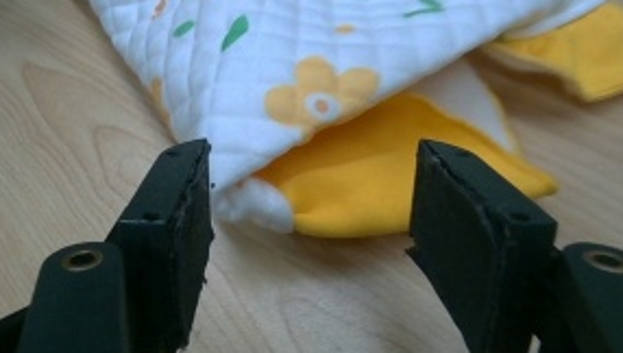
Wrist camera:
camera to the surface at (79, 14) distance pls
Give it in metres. around 0.210 m
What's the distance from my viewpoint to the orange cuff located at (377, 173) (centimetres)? around 13.2 cm
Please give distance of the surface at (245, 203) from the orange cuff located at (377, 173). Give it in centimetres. around 3.7 cm
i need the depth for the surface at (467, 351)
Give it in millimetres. around 130 mm
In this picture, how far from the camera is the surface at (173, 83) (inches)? around 6.0 in
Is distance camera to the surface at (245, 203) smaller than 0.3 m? yep
